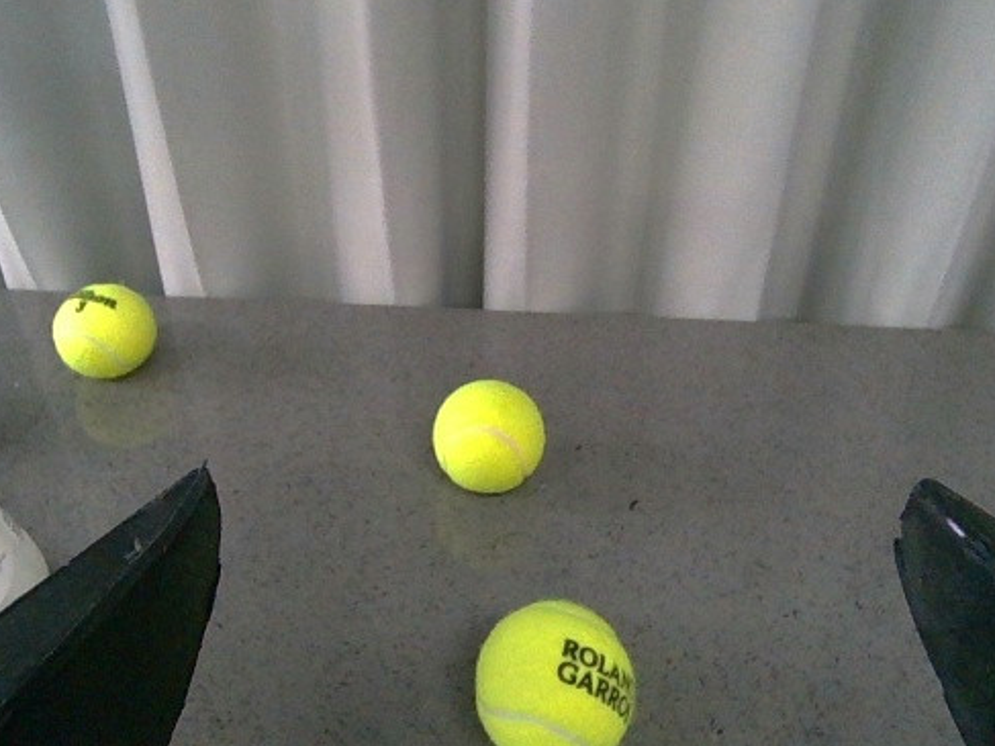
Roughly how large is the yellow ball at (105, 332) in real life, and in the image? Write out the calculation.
Actual span ≈ 6.5 cm
Edges: (105, 285), (105, 377)
Span in pixels = 377 - 285 = 92 px
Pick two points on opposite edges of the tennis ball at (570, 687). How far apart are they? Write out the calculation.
Actual span ≈ 6.5 cm
Edges: (477, 687), (634, 687)
Span in pixels = 634 - 477 = 157 px
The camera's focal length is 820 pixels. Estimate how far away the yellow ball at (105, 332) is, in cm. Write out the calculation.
Distance from the camera = focal length × actual span / span in pixels = 820 × 6.5 / 92 = 57.9 cm
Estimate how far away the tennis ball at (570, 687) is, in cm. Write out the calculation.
Distance from the camera = focal length × actual span / span in pixels = 820 × 6.5 / 157 = 33.9 cm
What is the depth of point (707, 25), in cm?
57.5
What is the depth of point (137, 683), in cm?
8.0
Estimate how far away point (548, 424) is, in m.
0.56
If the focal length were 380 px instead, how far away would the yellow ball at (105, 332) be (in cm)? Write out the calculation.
Distance from the camera = focal length × actual span / span in pixels = 380 × 6.5 / 92 = 26.8 cm
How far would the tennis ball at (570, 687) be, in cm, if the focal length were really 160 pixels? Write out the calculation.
Distance from the camera = focal length × actual span / span in pixels = 160 × 6.5 / 157 = 6.6 cm
